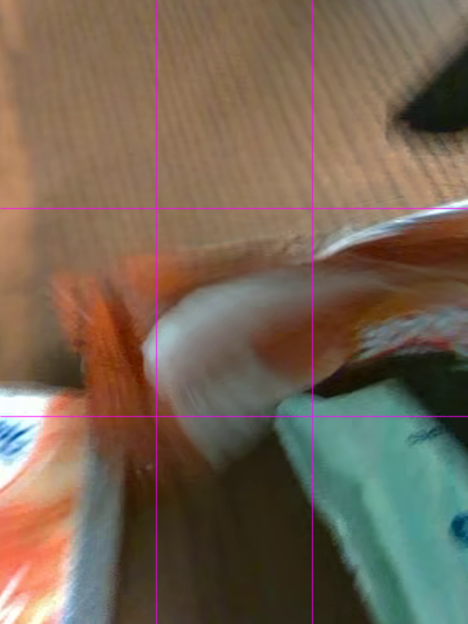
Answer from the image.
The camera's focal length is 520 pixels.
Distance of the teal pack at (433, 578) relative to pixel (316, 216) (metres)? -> 0.096 meters
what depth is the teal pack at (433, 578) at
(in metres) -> 0.091 meters
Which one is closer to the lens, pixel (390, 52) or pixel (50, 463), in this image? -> pixel (50, 463)
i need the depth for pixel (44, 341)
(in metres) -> 0.149 meters
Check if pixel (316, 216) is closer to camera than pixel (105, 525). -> no
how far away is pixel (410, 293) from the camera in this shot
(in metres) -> 0.110 meters
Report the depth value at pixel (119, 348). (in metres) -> 0.107 meters
